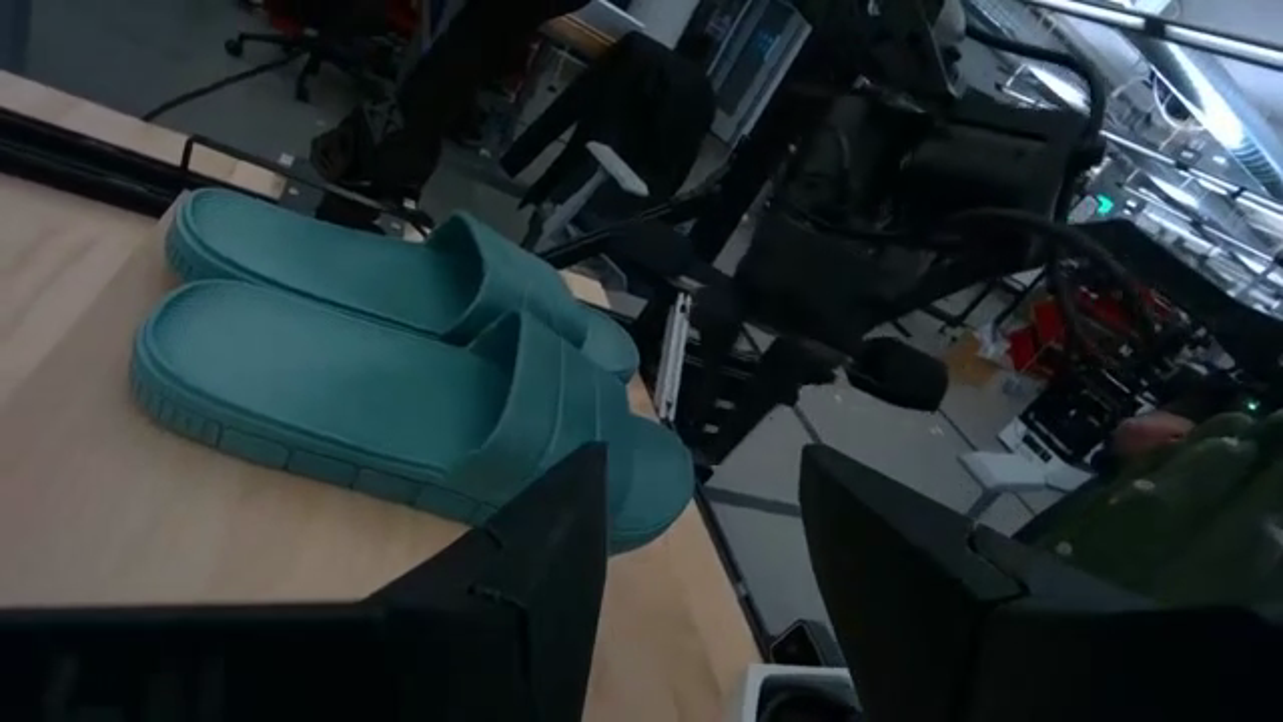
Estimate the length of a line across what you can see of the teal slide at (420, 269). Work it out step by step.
Real span ≈ 23.4 cm
Endpoints: (179, 212), (602, 313)
Span in the image = sqrt((602 - 179)^2 + (313 - 212)^2) = 435 px
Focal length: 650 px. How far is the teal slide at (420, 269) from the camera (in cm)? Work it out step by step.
Distance from the camera = focal length * real span / span in the image = 650 * 23.4 / 435 = 35.0 cm
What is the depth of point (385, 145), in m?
0.571
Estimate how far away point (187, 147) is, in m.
0.674
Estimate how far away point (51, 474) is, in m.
0.217
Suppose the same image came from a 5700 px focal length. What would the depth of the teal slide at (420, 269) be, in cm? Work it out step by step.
Distance from the camera = focal length * real span / span in the image = 5700 * 23.4 / 435 = 306.6 cm
